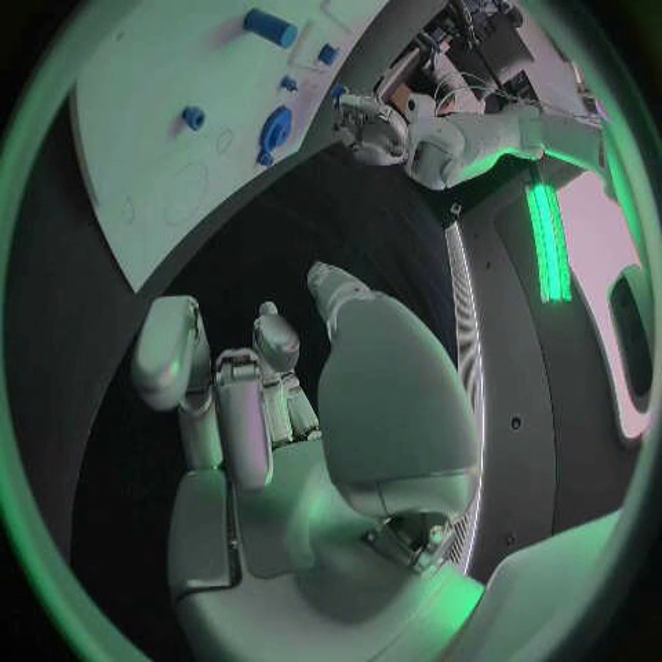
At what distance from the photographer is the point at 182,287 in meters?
0.236

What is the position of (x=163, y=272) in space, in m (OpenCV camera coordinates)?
(-0.219, -0.063, 0.192)

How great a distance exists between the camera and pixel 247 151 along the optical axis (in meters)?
0.193

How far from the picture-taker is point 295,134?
276mm

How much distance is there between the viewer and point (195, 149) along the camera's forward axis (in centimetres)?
11.6

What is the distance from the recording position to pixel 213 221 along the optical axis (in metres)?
0.255

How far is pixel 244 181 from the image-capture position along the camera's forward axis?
0.790 ft

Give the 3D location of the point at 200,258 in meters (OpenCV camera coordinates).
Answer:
(-0.206, -0.096, 0.260)

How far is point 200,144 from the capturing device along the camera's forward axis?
0.118 m

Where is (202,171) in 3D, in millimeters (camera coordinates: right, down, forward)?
(-130, -135, 144)

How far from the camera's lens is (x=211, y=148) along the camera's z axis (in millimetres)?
134

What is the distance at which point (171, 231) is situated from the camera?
15.3 cm
